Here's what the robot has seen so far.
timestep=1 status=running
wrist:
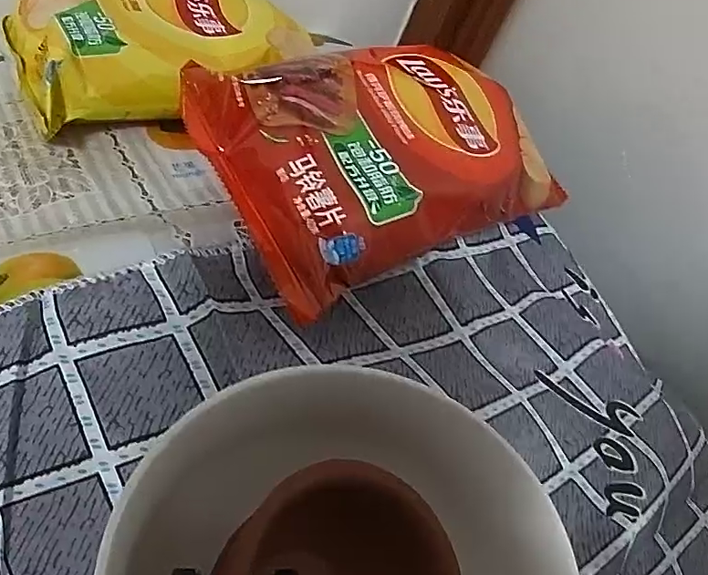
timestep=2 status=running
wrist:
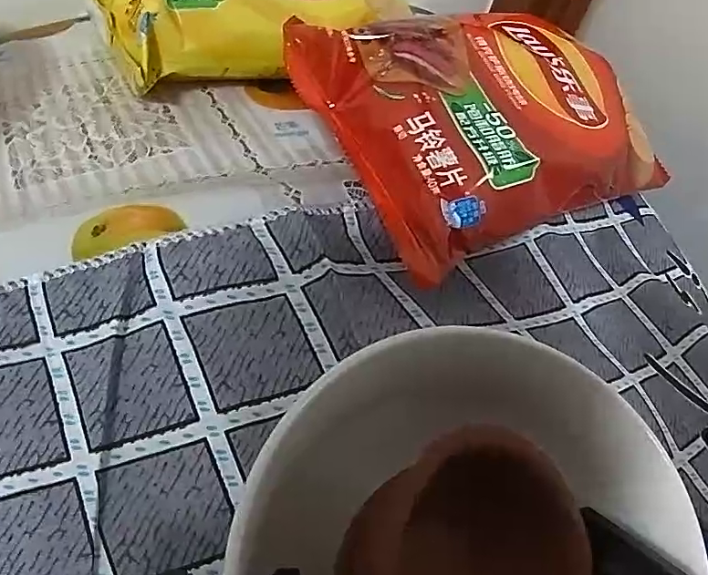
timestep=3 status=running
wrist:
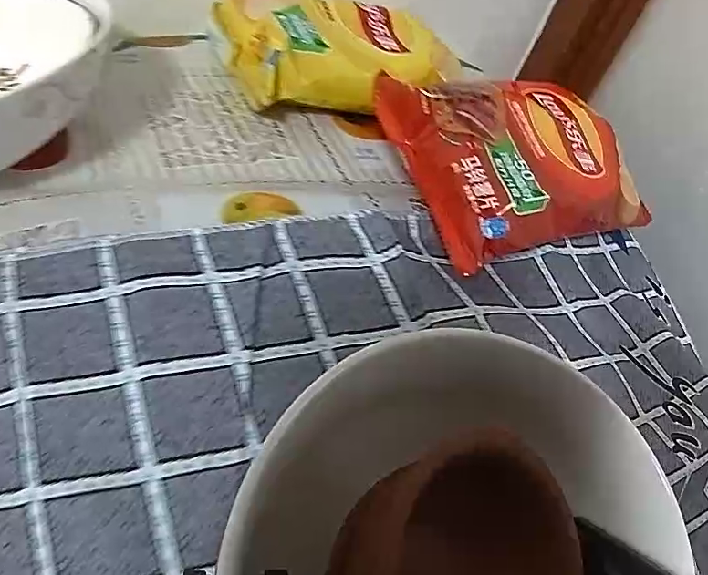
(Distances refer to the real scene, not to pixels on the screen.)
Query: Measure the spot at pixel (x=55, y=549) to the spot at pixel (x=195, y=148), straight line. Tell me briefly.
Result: 22.2 centimeters or so.
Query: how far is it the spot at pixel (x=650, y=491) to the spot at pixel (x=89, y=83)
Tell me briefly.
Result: That's roughly 27.6 centimeters.
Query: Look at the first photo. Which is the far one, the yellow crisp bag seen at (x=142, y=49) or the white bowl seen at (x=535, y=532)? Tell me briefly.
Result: The yellow crisp bag.
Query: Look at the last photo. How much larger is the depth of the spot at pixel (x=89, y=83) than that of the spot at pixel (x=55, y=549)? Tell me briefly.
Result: The gap is 9.1 centimeters.
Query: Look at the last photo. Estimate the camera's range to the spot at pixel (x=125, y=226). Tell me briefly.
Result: Close to 23.6 centimeters.
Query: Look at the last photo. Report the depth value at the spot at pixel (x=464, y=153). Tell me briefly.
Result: Maybe 28.3 centimeters.
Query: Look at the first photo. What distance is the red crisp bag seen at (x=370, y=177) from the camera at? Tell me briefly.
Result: 21.7 centimeters, roughly.
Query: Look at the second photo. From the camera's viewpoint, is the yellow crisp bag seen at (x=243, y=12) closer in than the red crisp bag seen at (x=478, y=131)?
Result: no
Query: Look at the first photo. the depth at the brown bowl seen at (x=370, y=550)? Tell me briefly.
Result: About 12.3 centimeters from the camera.
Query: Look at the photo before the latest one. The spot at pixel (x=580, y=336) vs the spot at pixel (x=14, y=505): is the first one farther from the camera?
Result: yes
